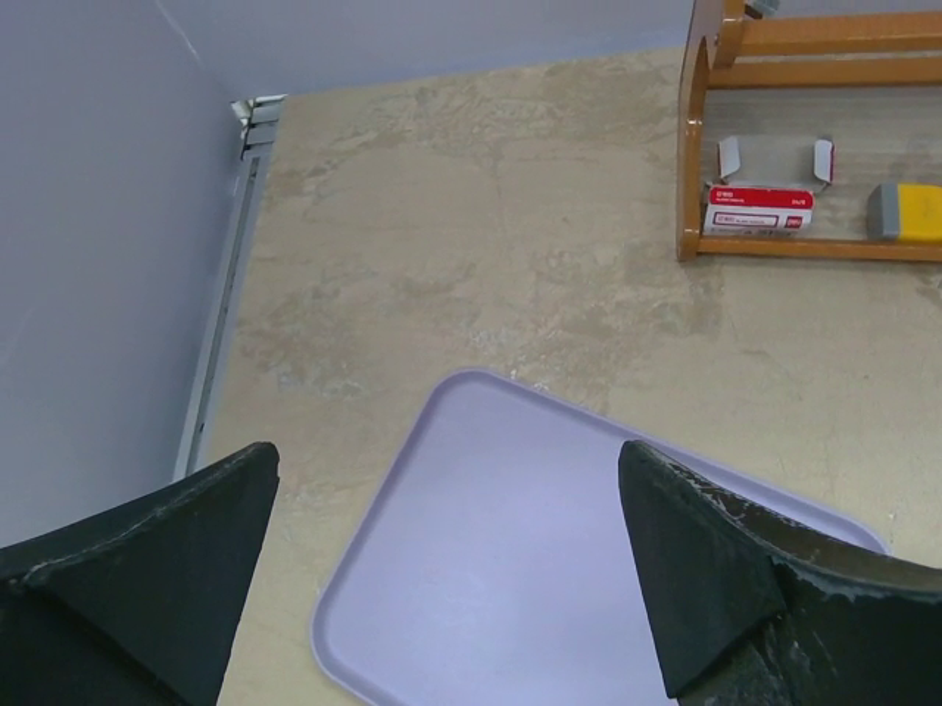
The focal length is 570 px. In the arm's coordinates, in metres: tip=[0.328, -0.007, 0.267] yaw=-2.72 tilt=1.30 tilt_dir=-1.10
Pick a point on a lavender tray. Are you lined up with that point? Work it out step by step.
Lavender tray: pixel (486, 587)
Spot straight below the gripper: (530, 565)
Error right in the picture ≈ -0.029 m
Error up in the picture ≈ -0.012 m
Picture right, in the arm's axes = (cos(yaw), sin(yaw)) = (cos(-2.72), sin(-2.72)) = (-0.912, -0.409)
Picture up, in the arm's axes = (-sin(yaw), cos(yaw)) = (0.409, -0.912)
Move = error right · picture right + error up · picture up = -0.029 · (-0.912, -0.409) + (-0.012) · (0.409, -0.912) = (0.022, 0.023) m
New position = tip + move = (0.328, -0.007) + (0.022, 0.023) = (0.350, 0.016) m
Length of the move = √(0.022² + 0.023²) = 0.032 m
Lined up (within 0.02 m)? 0.032 ≥ 0.02, so no
